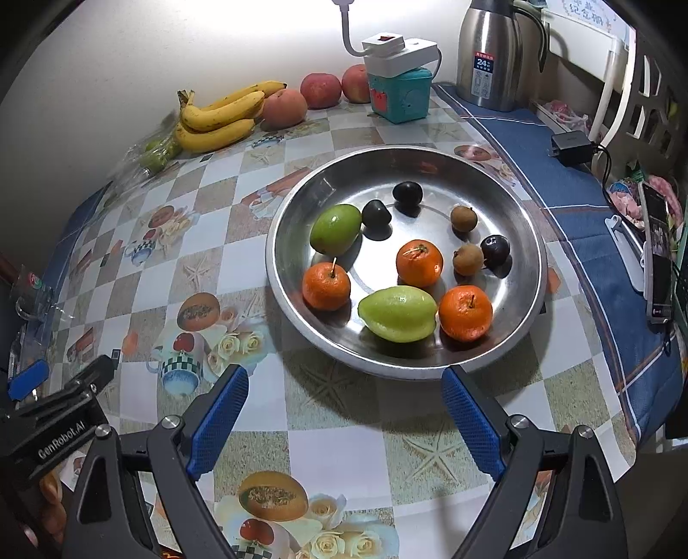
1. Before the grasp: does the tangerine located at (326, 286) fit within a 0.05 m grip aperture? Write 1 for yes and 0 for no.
1
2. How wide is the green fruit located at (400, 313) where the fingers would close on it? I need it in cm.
5.2 cm
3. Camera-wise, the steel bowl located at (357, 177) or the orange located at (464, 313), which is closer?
The orange
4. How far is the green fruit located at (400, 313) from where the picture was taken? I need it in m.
0.166 m
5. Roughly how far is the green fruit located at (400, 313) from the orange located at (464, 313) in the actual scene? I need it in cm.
4.4 cm
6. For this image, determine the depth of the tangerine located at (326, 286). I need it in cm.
18.7 cm
